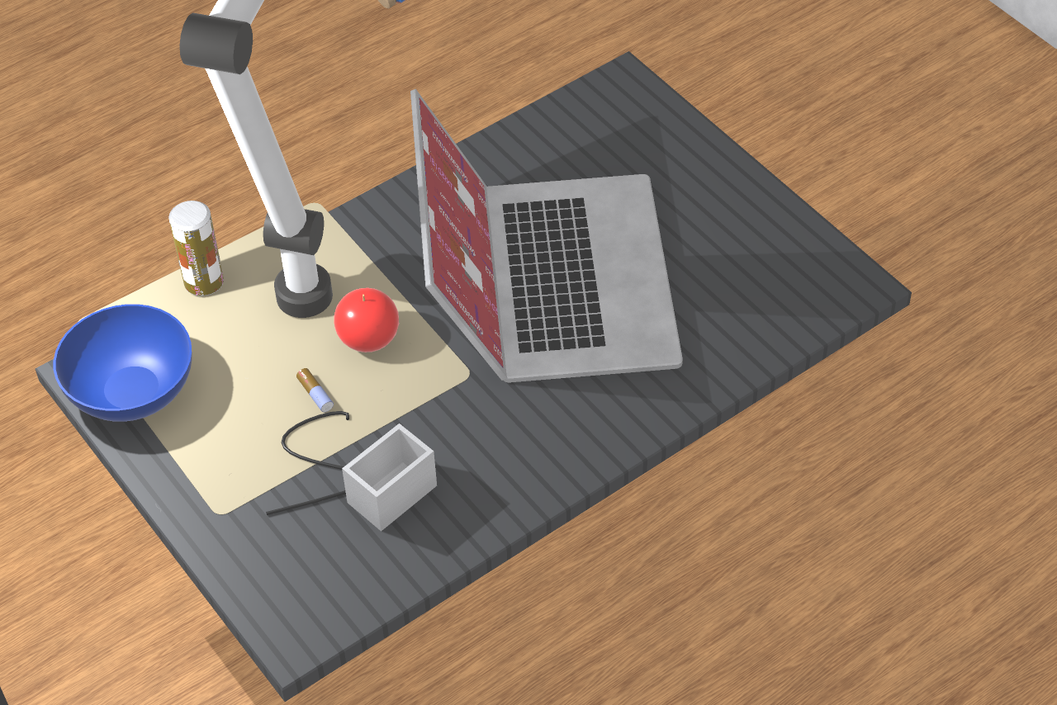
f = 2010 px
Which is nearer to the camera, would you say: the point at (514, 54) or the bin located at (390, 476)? The bin located at (390, 476)
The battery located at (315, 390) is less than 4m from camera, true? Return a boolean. True
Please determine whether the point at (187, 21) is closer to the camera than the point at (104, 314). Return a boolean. True
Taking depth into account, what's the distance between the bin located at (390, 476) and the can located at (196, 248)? ~0.40m
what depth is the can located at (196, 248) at ~2.57m
